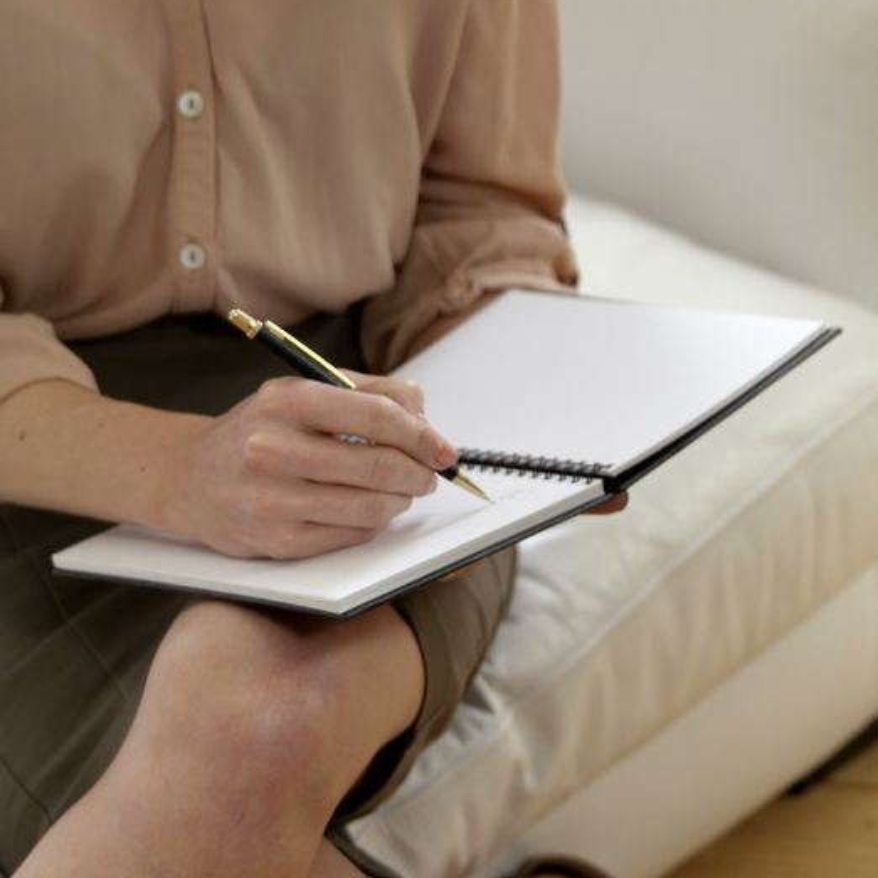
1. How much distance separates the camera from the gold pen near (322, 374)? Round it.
1.4 m.
